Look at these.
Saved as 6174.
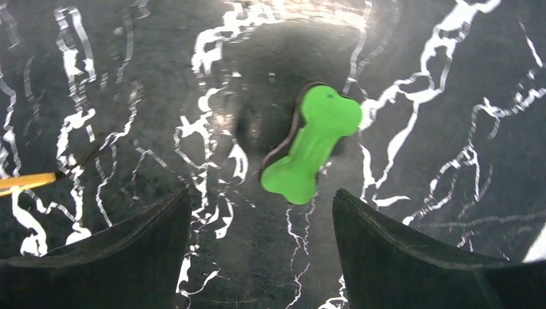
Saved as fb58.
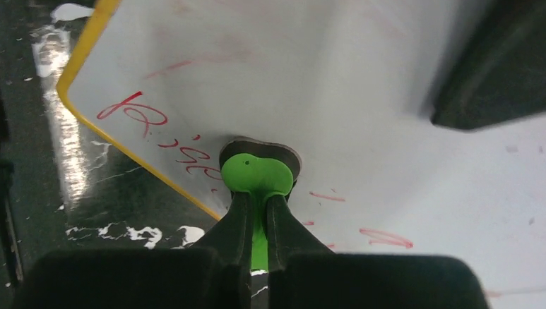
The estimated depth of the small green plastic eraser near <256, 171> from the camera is 13 cm.
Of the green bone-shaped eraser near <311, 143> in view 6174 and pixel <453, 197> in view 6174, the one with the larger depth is pixel <453, 197> in view 6174.
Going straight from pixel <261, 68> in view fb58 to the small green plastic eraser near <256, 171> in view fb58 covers 4 cm.
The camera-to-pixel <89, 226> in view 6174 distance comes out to 24 cm.
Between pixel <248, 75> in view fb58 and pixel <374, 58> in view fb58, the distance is 4 cm.
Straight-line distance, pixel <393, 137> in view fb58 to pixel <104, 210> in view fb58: 18 cm.
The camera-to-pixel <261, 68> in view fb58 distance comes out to 11 cm.
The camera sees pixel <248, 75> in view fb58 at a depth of 11 cm.
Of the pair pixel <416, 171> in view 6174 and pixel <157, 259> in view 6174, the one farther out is pixel <416, 171> in view 6174.
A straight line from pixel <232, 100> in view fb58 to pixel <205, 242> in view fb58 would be 6 cm long.
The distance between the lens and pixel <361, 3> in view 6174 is 17 cm.
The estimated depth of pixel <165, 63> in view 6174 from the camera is 19 cm.
